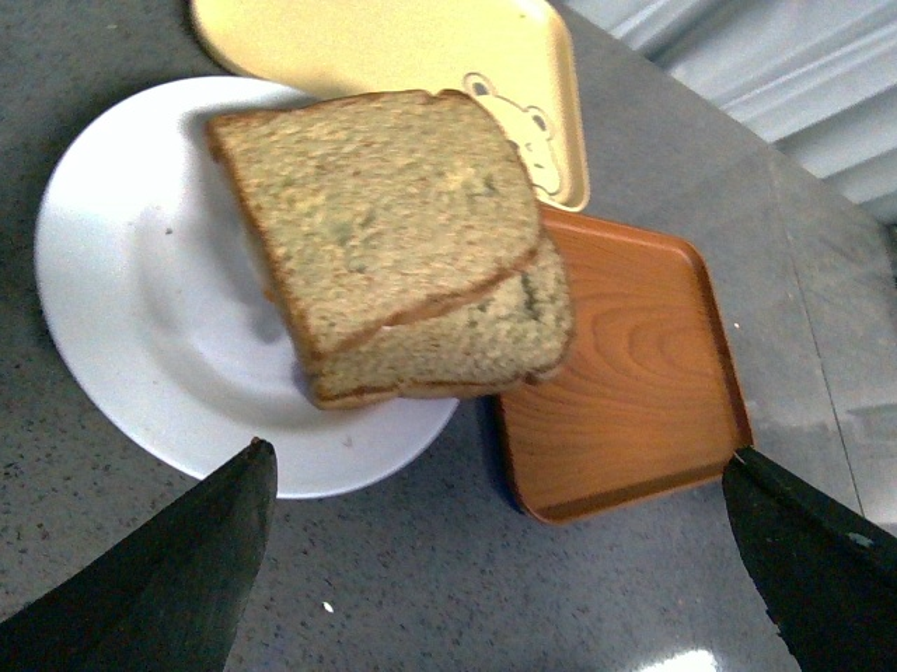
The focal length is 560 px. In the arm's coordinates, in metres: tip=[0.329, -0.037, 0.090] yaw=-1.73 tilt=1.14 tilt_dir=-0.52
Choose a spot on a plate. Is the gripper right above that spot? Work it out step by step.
Plate: at (140, 307)
Where the gripper would land: (198, 552)
Gap right in the picture ≈ -0.047 m
Gap up in the picture ≈ 0.086 m
Picture right, in the arm's axes = (cos(yaw), sin(yaw)) = (cos(-1.73), sin(-1.73)) = (-0.159, -0.987)
Picture up, in the arm's axes = (-sin(yaw), cos(yaw)) = (0.987, -0.159)
Move = gap right × picture right + gap up × picture up = -0.047 × (-0.159, -0.987) + 0.086 × (0.987, -0.159) = (0.092, 0.033) m
Goal = tip + move = (0.329, -0.037) + (0.092, 0.033) = (0.421, -0.004) m
Length of the move = √(0.092² + 0.033²) = 0.098 m
Lined up (within 0.02 m)? 0.098 ≥ 0.02, so no
